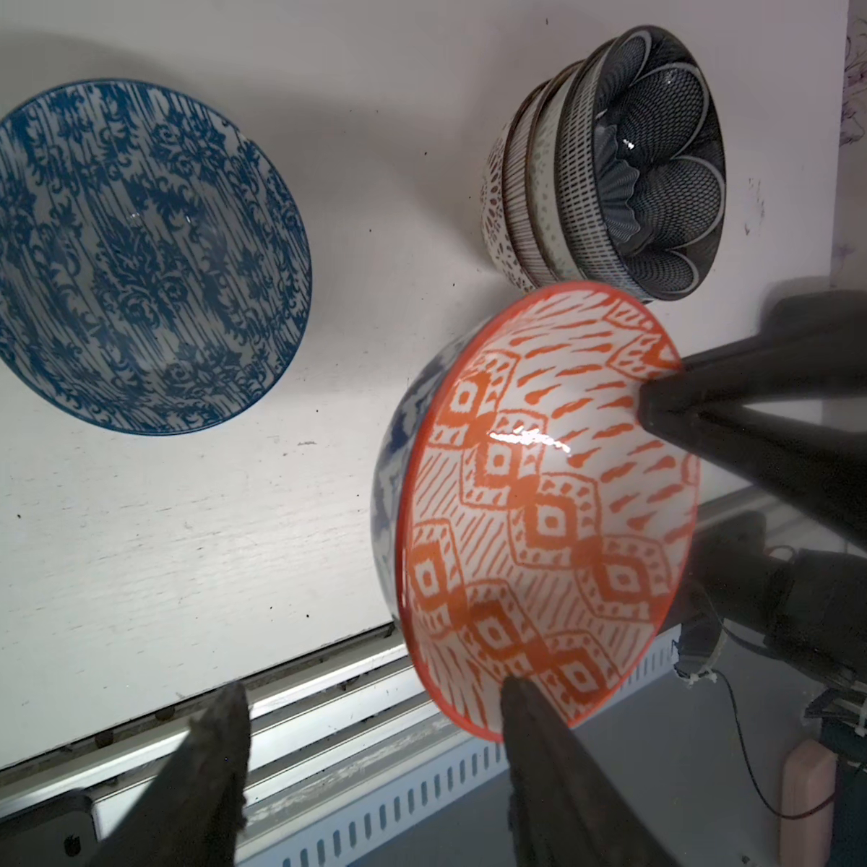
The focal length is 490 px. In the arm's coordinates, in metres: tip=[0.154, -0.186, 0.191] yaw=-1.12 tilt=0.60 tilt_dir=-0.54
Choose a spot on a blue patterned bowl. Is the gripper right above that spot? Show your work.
Blue patterned bowl: at (134, 248)
Where the gripper would land: (210, 482)
Error right in the picture ≈ -0.028 m
Error up in the picture ≈ 0.106 m
Picture right, in the arm's axes = (cos(yaw), sin(yaw)) = (cos(-1.12), sin(-1.12)) = (0.436, -0.900)
Picture up, in the arm's axes = (-sin(yaw), cos(yaw)) = (0.900, 0.436)
Move = error right * picture right + error up * picture up = -0.028 * (0.436, -0.900) + 0.106 * (0.900, 0.436) = (0.083, 0.071) m
Goal = tip + move = (0.154, -0.186) + (0.083, 0.071) = (0.237, -0.115) m
Distance to move = sqrt(0.083^2 + 0.071^2) = 0.109 m
Lined up (within 0.02 m)? 0.109 >= 0.02, so no
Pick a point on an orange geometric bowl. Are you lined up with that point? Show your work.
Orange geometric bowl: at (548, 498)
Where the gripper would land: (210, 482)
Error right in the picture ≈ 0.092 m
Error up in the picture ≈ 0.014 m (as if seen from straight overhead; perspective puts the point's pixel below the landing spot)
Picture right, in the arm's axes = (cos(yaw), sin(yaw)) = (cos(-1.12), sin(-1.12)) = (0.436, -0.900)
Picture up, in the arm's axes = (-sin(yaw), cos(yaw)) = (0.900, 0.436)
Move = error right * picture right + error up * picture up = 0.092 * (0.436, -0.900) + 0.014 * (0.900, 0.436) = (0.053, -0.077) m
Goal = tip + move = (0.154, -0.186) + (0.053, -0.077) = (0.207, -0.263) m
Distance to move = sqrt(0.053^2 + (-0.077)^2) = 0.093 m
Lined up (within 0.02 m)? 0.093 >= 0.02, so no
